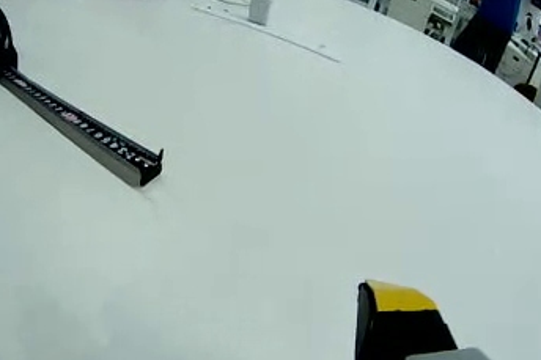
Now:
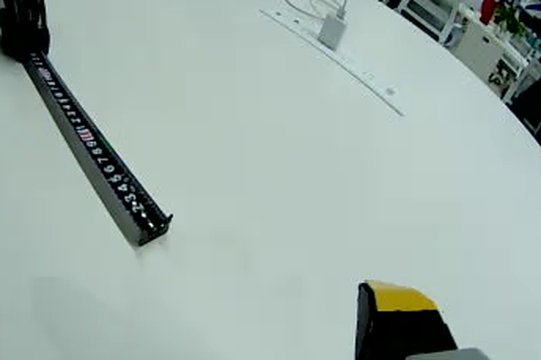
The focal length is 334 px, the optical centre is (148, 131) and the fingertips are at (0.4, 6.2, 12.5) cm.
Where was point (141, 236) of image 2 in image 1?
[139, 177]
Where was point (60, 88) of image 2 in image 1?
[37, 90]
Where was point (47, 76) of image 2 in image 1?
[23, 84]
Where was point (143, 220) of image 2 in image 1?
[138, 163]
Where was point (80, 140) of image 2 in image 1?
[66, 122]
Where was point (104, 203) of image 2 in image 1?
[99, 162]
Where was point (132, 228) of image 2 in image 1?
[130, 174]
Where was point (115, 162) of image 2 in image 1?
[102, 129]
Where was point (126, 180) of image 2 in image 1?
[115, 139]
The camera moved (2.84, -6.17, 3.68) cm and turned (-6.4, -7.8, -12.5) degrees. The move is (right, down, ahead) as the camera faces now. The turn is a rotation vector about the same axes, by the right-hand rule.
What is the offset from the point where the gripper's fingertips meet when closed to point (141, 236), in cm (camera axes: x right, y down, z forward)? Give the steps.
Match in image 1: (139, 177)
Lens distortion: small
Corrected for the turn = (139, 177) rotated by (6.4, 7.8, 12.5) degrees = (179, 142)
Parallax in y = 142 - 236 = -94 px
Pixels from centre = 142 - 131 = 11 px
Depth = (focal length * move down - pixels from centre * move ahead) / parallax = (334 * (-6.17) - 11 * 3.68) / (-94) = (-2060.78 - 40.48) / (-94) = -2101.26 / (-94) = 22.4 cm
Right of the camera ≈ -0.5 cm
Down from the camera ≈ 7.3 cm
From the fingertips = (right, down, depth) - fingertips = (-0.5, 7.3, 22.4) - (0.4, 6.2, 12.5) = (-0.9, 1.1, 9.9) cm
Between the fingers? no
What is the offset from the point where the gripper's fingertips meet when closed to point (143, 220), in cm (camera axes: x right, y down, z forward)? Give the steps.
Match in image 1: (138, 163)
Lens distortion: small
Corrected for the turn = (138, 163) rotated by (6.4, 7.8, 12.5) degrees = (181, 128)
Parallax in y = 128 - 220 = -92 px
Pixels from centre = 128 - 131 = -3 px
Depth = (focal length * move down - pixels from centre * move ahead) / parallax = (334 * (-6.17) - (-3) * 3.68) / (-92) = (-2060.78 - (-11.04)) / (-92) = -2049.74 / (-92) = 22.3 cm
Right of the camera ≈ -0.3 cm
Down from the camera ≈ 6.1 cm
From the fingertips = (right, down, depth) - fingertips = (-0.3, 6.1, 22.3) - (0.4, 6.2, 12.5) = (-0.7, -0.1, 9.8) cm
Between the fingers? no
